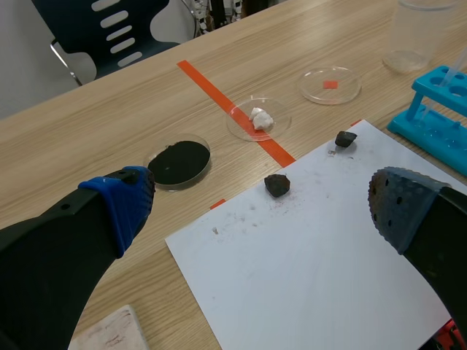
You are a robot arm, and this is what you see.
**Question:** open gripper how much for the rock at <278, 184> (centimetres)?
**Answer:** Maybe 2.5 cm.

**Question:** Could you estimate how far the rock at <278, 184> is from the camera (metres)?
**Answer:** 0.321 m.

